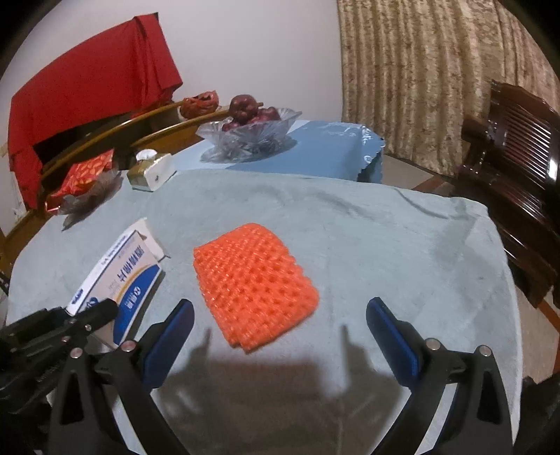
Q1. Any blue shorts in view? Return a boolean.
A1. false

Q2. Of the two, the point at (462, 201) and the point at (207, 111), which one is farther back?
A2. point at (207, 111)

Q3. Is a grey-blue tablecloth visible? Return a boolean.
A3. true

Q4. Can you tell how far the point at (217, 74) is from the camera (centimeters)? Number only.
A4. 118.4

